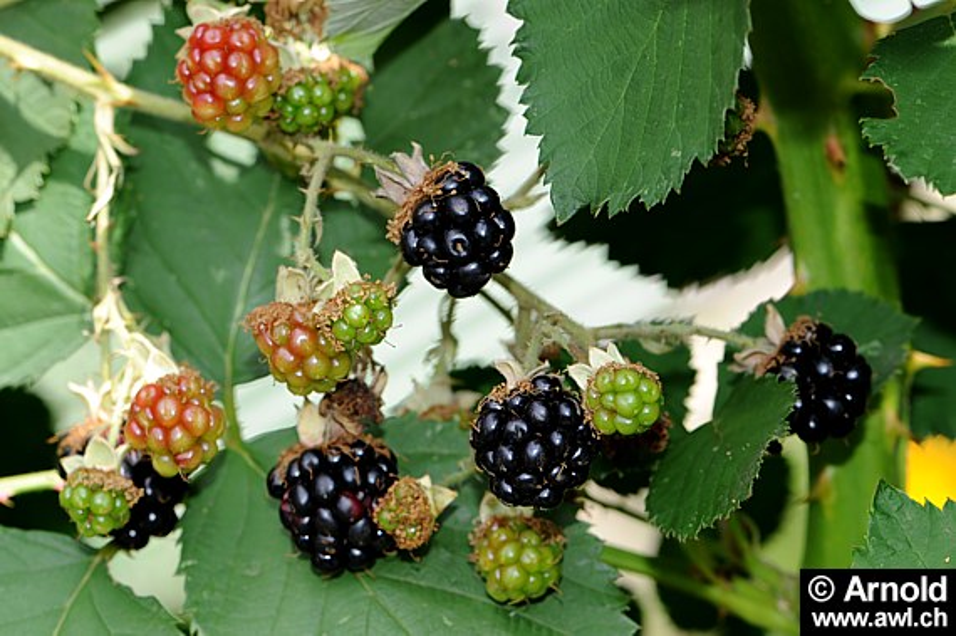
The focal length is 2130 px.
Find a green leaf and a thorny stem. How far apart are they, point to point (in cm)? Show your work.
Green leaf: at (203, 247), depth ≈ 37.7 cm
Thorny stem: at (312, 213), depth ≈ 31.4 cm
Offset in the image plane ≈ 2.4 cm
Depth offset = 37.7 − 31.4 = 6.3 cm
Total distance = √(offset in the image plane² + depth offset²) = √(2.4² + 6.3²) = 6.7 cm
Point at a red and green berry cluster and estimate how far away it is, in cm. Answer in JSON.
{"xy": [228, 72], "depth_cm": 32.2}
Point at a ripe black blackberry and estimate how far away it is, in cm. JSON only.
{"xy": [336, 502], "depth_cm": 32.2}
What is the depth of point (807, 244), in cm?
36.0
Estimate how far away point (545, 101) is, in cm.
30.8
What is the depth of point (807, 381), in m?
0.325
